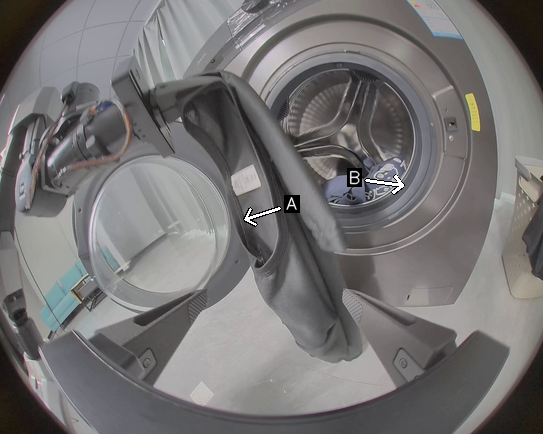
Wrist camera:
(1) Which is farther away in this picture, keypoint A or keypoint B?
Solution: keypoint B
